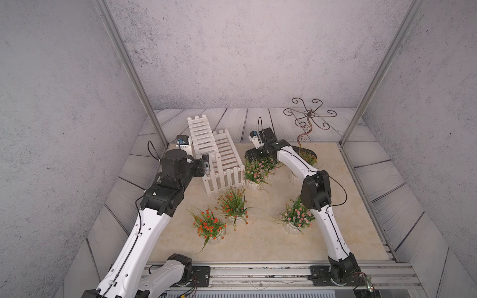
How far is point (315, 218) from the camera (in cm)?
67.9
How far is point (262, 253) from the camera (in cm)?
80.7
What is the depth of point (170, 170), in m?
0.485
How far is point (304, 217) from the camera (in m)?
0.739
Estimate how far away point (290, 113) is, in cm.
90.9
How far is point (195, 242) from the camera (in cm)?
83.7
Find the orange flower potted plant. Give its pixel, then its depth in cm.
(208, 227), 72.2 cm
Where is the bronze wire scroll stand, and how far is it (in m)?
(308, 114), 0.925 m
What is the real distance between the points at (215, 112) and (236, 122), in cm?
14.2
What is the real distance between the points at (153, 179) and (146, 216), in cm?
74.0
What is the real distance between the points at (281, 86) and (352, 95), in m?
0.399
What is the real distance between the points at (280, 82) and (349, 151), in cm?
66.4
